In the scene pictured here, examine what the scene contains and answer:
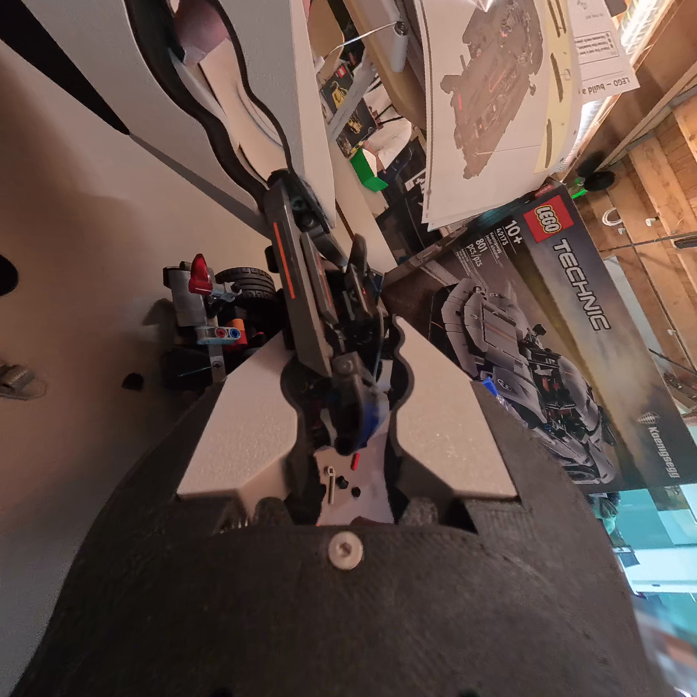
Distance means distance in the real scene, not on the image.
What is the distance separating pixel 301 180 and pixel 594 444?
0.470m

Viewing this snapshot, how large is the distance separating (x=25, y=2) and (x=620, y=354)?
500 mm

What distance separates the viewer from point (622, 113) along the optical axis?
2727 mm

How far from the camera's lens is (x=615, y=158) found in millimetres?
4663

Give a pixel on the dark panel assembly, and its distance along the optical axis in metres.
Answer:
[301,286], 0.097 metres

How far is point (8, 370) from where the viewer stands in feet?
0.367

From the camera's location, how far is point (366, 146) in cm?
222.7

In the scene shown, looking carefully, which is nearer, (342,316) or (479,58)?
(342,316)

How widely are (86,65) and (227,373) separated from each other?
4.85 inches

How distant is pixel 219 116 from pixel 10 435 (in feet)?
0.505

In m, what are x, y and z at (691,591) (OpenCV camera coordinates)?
(4.841, 3.428, 4.124)

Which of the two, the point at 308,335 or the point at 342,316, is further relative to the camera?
the point at 342,316

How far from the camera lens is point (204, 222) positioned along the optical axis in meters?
0.229

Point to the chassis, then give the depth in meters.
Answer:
(211,313), 0.160 meters

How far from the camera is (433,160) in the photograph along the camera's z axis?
10.62 inches

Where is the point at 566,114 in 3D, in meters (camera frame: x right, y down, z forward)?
(0.232, -0.249, 0.311)

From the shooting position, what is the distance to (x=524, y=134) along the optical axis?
11.81 inches

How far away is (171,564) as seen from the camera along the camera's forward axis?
47 millimetres
